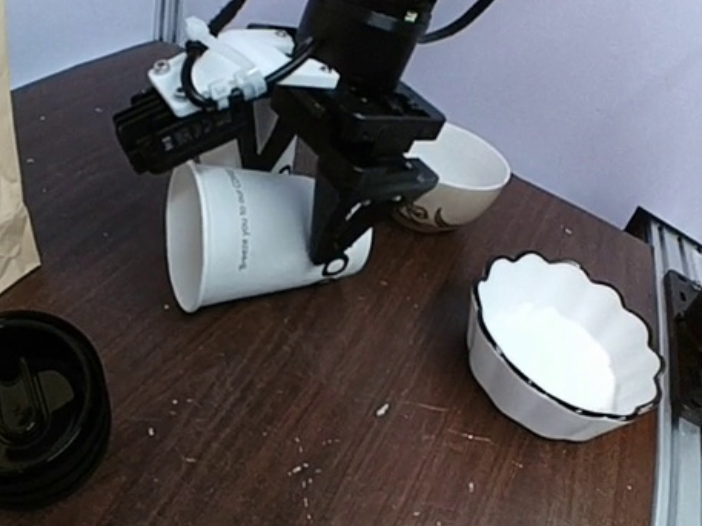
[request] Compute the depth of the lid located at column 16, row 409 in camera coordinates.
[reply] ~7.6 inches
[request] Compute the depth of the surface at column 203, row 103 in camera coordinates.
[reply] ~7.7 inches
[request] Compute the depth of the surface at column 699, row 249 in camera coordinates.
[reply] ~21.4 inches
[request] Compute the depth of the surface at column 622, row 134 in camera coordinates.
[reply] ~21.1 inches
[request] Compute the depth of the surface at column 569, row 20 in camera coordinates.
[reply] ~19.7 inches
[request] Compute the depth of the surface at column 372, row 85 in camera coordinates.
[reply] ~9.2 inches
